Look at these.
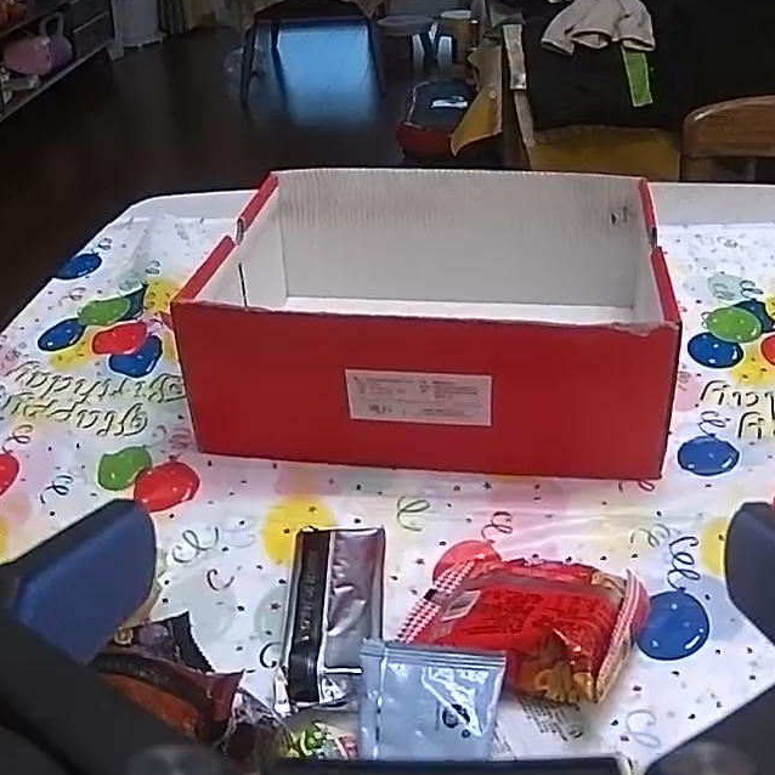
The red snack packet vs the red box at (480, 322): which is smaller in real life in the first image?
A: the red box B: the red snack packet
B
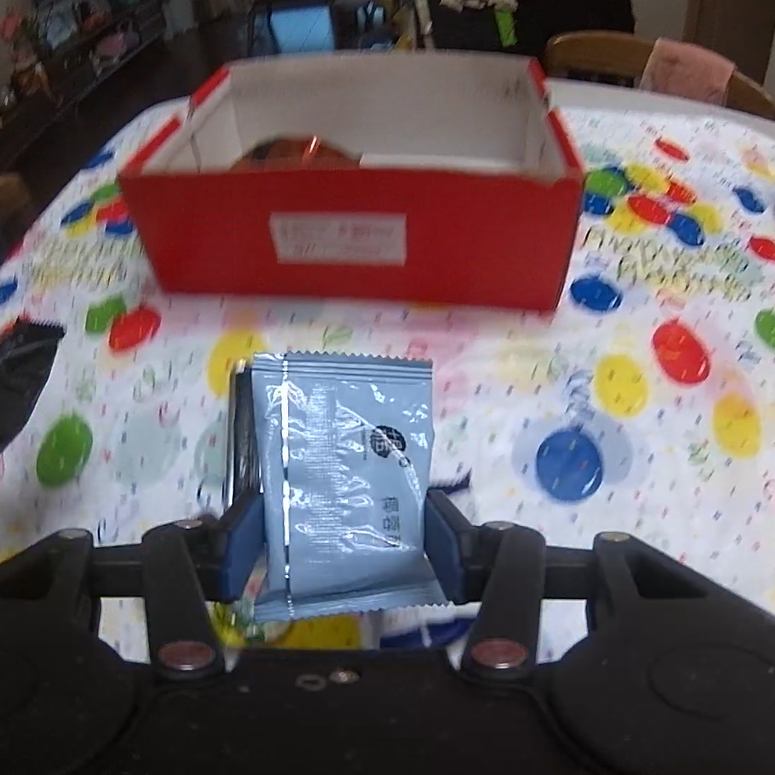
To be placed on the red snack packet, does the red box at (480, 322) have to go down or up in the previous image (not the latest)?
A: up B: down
B
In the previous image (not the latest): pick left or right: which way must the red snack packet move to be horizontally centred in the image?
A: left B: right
A
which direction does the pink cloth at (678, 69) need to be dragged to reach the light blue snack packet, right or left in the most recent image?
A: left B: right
A
